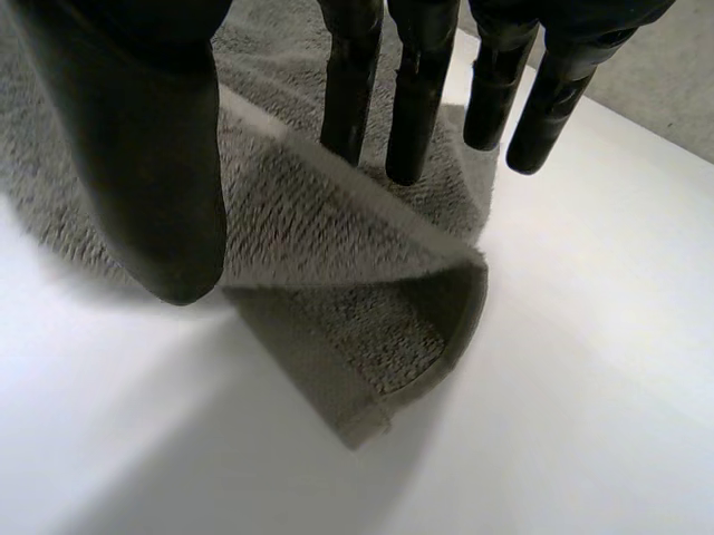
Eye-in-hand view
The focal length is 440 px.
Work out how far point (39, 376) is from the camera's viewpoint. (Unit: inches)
Somewhere near 5.8 in.

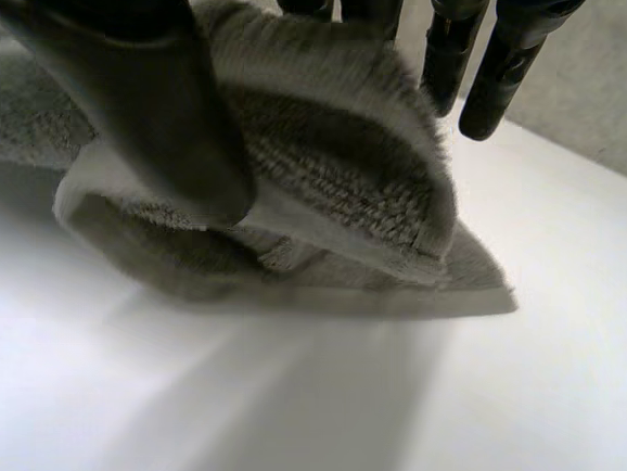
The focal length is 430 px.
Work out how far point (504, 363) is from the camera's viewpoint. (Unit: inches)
Somewhere near 9.2 in.

